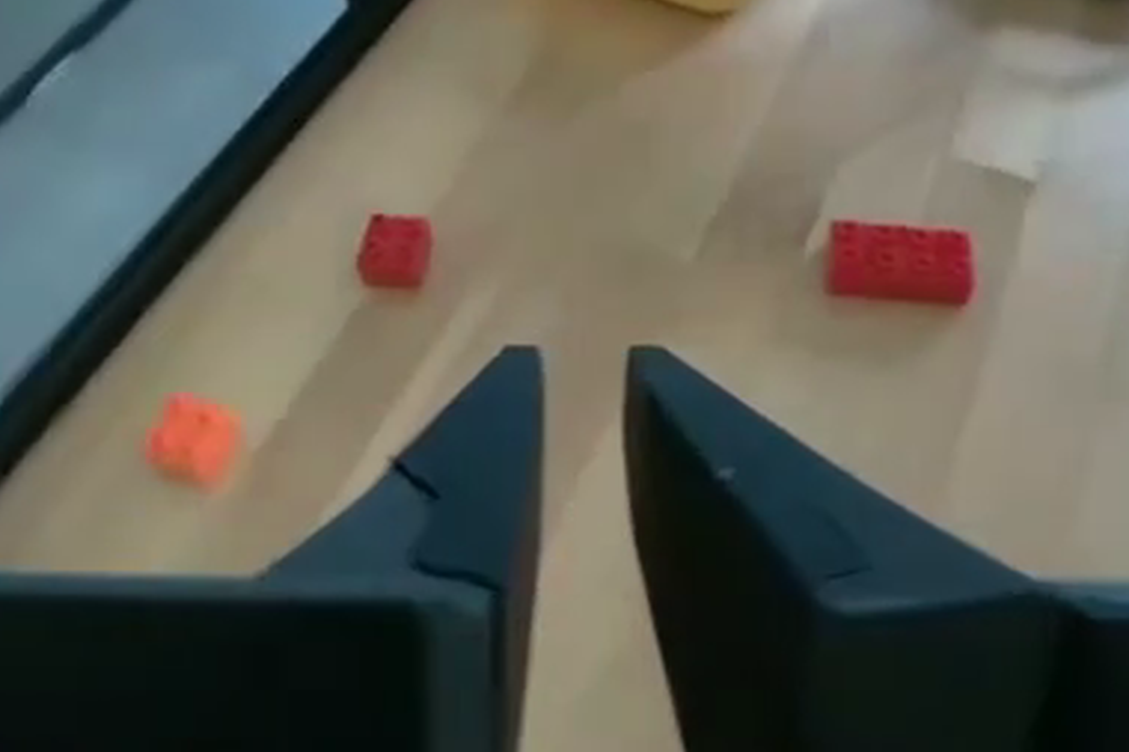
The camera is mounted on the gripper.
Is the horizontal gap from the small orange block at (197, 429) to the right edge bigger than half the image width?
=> yes
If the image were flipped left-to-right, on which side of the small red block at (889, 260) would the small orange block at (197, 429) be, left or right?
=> right
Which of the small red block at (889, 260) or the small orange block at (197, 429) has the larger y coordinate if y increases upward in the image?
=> the small red block
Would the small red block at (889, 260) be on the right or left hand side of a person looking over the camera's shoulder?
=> right
